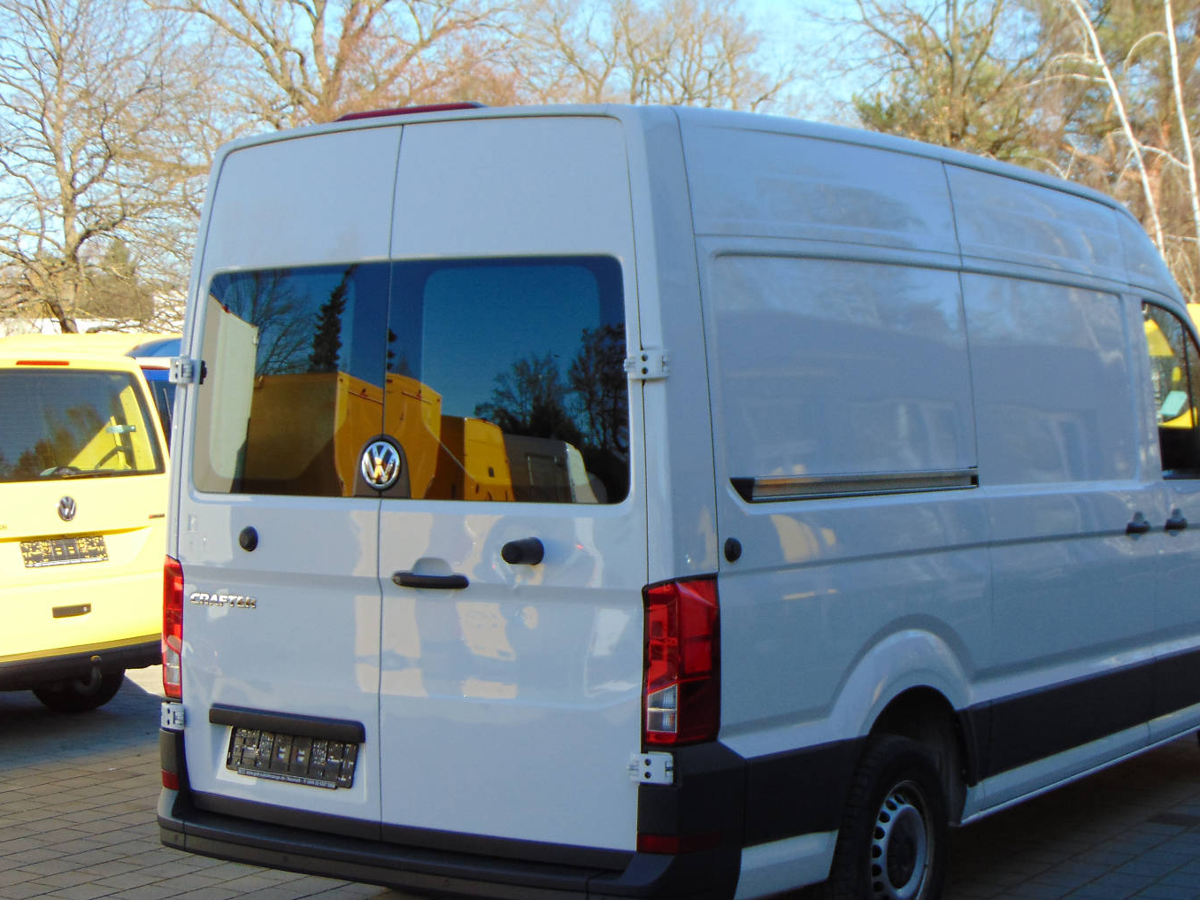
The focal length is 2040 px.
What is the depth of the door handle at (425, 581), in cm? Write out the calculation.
Opposite edges: (391, 579), (469, 583)
Real span ≈ 20.7 cm
Span in the image = sqrt((469 - 391)^2 + (583 - 579)^2) = 78 px
Distance = focal length * real span / span in the image = 2040 * 20.7 / 78 = 541.4 cm
